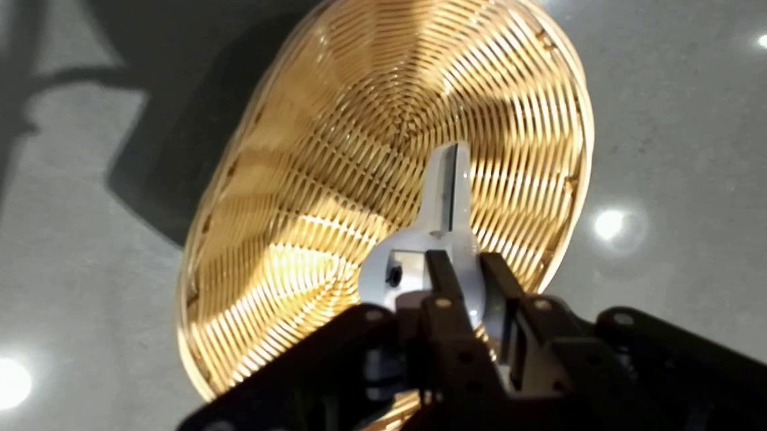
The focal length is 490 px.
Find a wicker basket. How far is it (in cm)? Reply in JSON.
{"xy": [407, 73], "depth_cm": 24.7}
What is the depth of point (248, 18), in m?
0.226
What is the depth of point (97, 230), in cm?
23.8
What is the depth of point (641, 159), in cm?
30.0
